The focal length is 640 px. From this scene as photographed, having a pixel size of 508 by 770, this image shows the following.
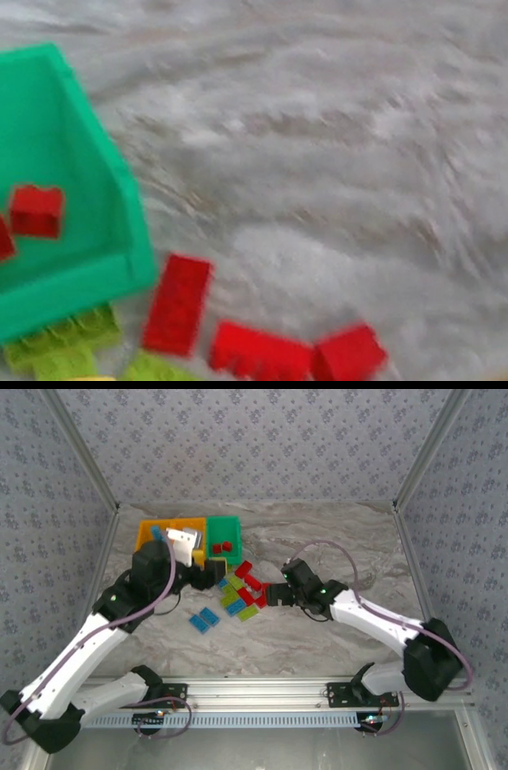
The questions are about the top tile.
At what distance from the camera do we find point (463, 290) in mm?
490

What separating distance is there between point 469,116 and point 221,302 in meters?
0.317

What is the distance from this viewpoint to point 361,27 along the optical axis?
66.4 centimetres

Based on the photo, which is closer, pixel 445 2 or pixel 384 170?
pixel 384 170

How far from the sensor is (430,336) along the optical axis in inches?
18.22

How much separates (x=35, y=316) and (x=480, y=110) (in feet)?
1.457

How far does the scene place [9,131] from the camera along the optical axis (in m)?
0.492

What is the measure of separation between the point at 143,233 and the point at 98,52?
0.757 feet

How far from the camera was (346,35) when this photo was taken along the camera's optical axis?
65.2 centimetres

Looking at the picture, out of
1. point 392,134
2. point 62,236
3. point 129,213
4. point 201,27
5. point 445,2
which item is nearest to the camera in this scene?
point 129,213

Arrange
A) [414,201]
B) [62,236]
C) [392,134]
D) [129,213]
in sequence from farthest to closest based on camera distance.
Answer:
[392,134] > [414,201] > [62,236] > [129,213]

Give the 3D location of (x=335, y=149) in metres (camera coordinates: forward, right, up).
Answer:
(0.558, 0.072, 0.036)

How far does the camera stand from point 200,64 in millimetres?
593

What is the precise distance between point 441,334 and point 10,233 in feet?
1.025

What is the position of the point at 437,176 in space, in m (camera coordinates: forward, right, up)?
(0.557, 0.164, 0.013)

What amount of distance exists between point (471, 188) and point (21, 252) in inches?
14.31

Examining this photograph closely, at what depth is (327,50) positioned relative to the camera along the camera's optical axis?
2.083 ft

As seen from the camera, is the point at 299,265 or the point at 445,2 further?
the point at 445,2

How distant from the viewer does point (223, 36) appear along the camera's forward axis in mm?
619

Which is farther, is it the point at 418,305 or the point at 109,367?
the point at 418,305

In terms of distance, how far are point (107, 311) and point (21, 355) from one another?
5.3 cm

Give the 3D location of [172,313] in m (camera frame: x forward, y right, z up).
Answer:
(0.425, -0.051, -0.078)

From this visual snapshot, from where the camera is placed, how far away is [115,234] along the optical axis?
445 millimetres
